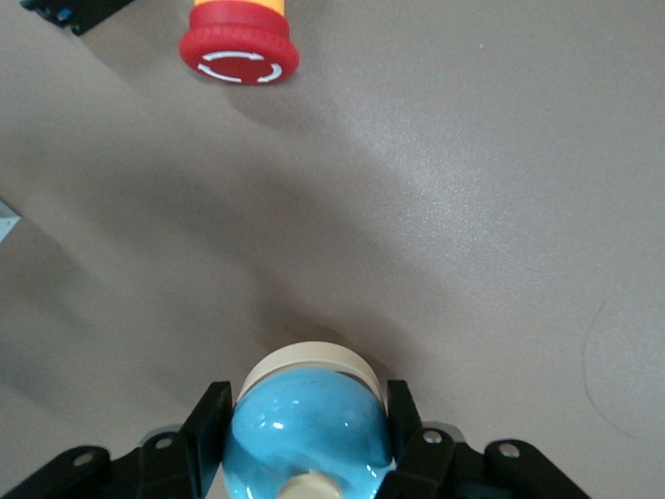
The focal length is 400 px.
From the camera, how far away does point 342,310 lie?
164 mm

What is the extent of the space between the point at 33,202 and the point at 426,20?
0.165 meters

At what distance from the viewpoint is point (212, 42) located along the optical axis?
0.398 ft

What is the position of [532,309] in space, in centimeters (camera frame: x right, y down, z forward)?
(8.1, 2.4, 16.4)

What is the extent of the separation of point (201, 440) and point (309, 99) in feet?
0.397

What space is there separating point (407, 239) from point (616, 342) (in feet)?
0.325

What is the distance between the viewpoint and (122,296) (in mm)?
163

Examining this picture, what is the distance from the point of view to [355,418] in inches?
4.95

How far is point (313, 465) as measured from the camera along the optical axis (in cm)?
11.8

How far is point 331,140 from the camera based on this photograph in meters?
0.152

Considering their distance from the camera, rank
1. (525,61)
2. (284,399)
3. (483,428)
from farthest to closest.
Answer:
(483,428)
(525,61)
(284,399)

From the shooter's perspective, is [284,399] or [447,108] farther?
[447,108]

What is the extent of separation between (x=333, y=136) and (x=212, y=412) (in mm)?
106

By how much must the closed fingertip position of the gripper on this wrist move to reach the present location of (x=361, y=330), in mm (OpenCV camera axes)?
(21, -27, 1)

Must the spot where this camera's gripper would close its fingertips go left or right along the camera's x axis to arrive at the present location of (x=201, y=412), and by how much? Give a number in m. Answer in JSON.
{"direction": "left", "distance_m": 0.033}

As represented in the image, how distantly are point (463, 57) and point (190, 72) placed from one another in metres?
0.101

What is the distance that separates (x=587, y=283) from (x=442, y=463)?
0.346 feet

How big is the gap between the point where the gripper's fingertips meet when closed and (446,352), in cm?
6.0

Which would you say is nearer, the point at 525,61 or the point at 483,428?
the point at 525,61

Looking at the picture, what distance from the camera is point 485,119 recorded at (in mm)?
151

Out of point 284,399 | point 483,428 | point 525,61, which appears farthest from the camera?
point 483,428

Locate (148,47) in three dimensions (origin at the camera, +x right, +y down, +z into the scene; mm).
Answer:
(-69, -75, 147)

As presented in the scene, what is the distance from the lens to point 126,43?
0.480ft

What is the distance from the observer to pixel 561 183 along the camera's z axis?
0.155 metres

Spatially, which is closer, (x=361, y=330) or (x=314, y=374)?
(x=314, y=374)

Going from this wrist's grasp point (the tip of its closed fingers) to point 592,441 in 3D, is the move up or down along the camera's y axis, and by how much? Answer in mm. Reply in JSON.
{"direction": "down", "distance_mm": 23}

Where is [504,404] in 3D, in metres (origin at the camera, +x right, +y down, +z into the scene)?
(0.073, 0.066, 0.171)
